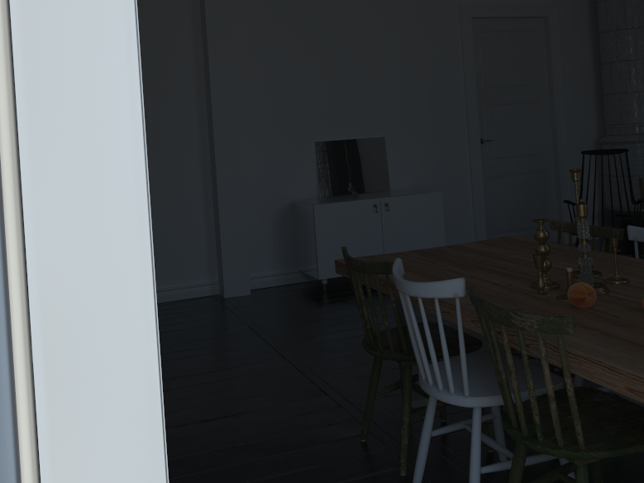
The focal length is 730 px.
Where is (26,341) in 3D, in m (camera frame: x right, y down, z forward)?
(-0.13, 0.04, 0.32)

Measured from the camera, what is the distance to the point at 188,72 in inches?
238

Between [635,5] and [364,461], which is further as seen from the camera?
[635,5]

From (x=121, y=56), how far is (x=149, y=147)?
19.4 ft

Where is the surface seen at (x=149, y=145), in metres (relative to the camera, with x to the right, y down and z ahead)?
(-1.44, -0.79, 6.01)

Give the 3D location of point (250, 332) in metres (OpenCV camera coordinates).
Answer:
(-0.49, 0.61, 5.10)

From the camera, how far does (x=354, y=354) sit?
447 cm

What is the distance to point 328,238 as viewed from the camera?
6070mm

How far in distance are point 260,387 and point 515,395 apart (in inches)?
82.9

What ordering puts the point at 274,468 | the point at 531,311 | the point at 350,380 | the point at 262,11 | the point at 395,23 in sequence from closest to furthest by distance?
1. the point at 531,311
2. the point at 274,468
3. the point at 350,380
4. the point at 262,11
5. the point at 395,23

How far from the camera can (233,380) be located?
13.6ft

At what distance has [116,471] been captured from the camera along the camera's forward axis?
304mm

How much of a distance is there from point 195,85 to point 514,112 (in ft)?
10.7

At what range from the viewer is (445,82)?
692cm

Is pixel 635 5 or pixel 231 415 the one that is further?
pixel 635 5

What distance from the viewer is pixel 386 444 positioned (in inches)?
127

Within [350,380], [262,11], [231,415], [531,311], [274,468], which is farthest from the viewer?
[262,11]

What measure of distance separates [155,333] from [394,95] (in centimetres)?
664

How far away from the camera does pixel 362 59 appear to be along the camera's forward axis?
659cm

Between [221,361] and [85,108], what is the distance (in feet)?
14.2

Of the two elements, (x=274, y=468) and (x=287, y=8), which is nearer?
(x=274, y=468)

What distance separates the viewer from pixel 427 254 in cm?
353

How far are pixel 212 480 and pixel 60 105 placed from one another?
294 cm
